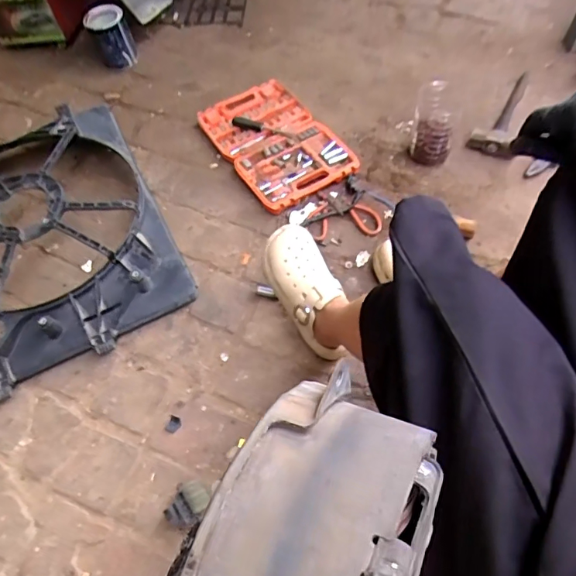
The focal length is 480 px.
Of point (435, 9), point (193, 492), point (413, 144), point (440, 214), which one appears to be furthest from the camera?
point (435, 9)

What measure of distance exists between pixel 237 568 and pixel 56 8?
5.162 ft

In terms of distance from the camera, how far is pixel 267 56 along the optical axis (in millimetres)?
1385

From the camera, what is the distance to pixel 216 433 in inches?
32.23

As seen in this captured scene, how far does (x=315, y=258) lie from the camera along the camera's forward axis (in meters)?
0.833

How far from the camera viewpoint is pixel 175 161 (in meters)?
1.143

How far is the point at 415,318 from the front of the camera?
0.412 metres

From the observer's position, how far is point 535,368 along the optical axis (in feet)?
1.316

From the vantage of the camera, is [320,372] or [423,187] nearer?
[320,372]

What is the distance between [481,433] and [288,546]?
12.05 inches

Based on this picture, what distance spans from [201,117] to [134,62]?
0.345m

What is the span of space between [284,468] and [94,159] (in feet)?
3.953

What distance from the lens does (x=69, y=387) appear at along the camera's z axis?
87.6cm

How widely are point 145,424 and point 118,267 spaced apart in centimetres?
30.7

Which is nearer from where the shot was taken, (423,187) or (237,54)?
(423,187)

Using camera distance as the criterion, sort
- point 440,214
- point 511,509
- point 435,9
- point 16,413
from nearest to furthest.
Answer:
point 511,509, point 440,214, point 16,413, point 435,9

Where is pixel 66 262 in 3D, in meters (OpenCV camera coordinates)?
(-0.468, -0.055, 1.010)

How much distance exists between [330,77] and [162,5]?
579mm

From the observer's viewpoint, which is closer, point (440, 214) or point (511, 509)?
point (511, 509)

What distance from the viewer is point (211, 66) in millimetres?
1365

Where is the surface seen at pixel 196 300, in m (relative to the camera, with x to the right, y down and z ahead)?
(-0.183, 0.025, 0.949)

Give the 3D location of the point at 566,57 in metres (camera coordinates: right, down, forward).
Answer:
(0.740, -0.612, 1.267)

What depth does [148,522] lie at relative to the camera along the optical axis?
29.61 inches
